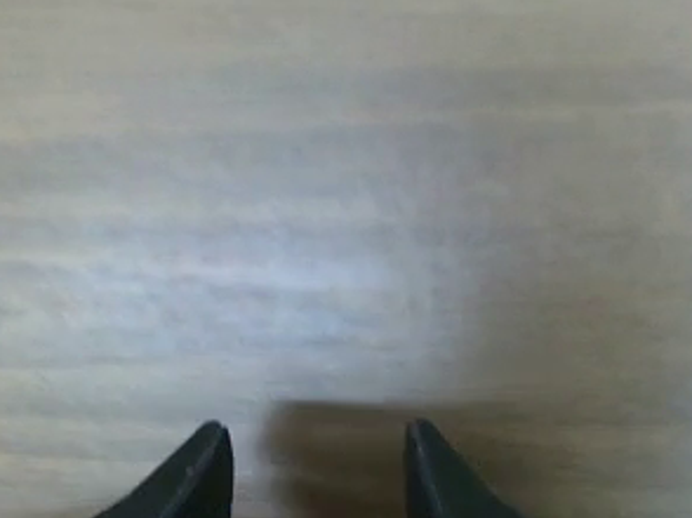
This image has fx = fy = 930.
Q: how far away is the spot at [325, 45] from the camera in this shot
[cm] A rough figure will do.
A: 16 centimetres
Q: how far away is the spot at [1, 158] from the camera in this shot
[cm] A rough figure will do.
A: 17 centimetres
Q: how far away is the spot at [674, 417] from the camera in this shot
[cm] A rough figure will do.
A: 14 centimetres
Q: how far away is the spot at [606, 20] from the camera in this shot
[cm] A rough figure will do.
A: 14 centimetres
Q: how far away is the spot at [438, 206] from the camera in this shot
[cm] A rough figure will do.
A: 15 centimetres
